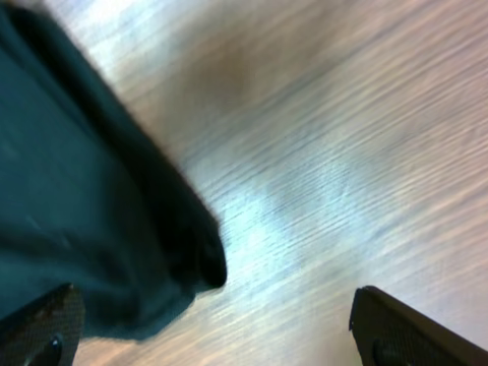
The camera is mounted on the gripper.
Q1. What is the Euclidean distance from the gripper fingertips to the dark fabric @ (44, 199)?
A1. ~11.7 centimetres.

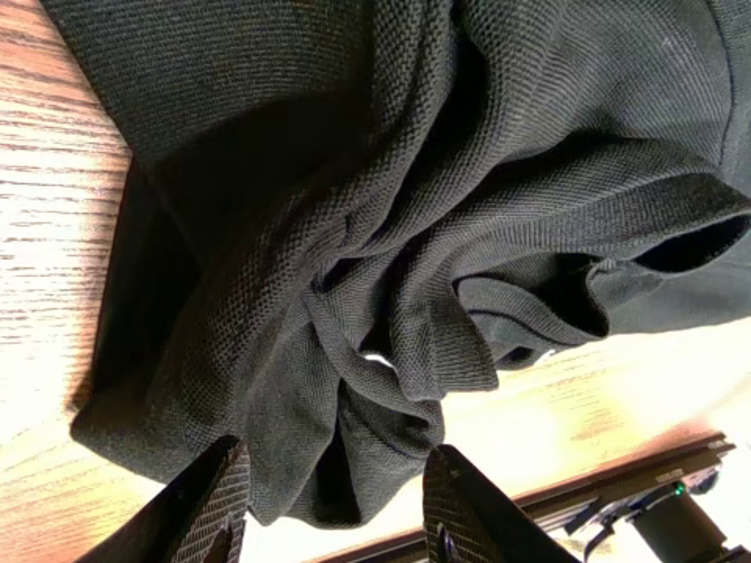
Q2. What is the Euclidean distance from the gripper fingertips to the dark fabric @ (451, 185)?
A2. ~6.3 centimetres.

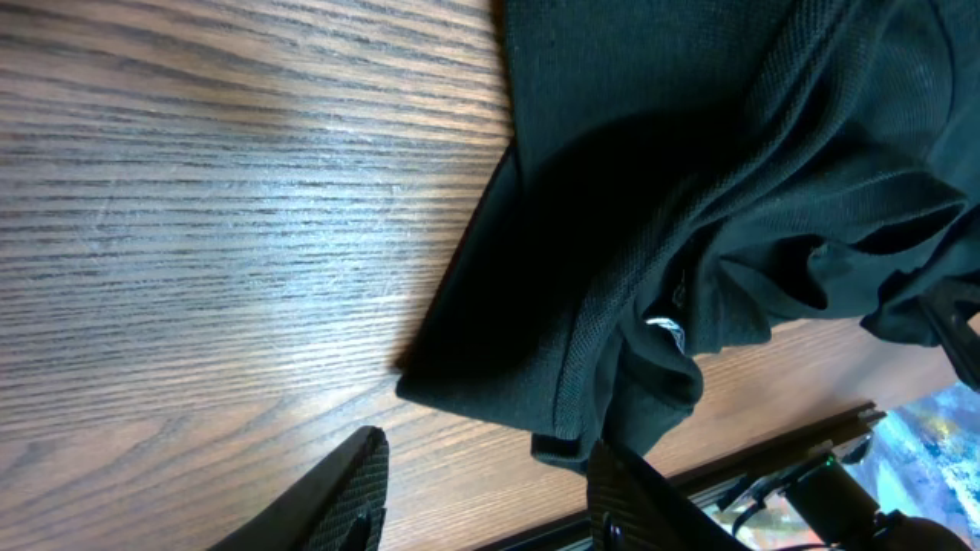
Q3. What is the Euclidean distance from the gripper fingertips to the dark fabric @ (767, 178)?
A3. ~9.5 centimetres.

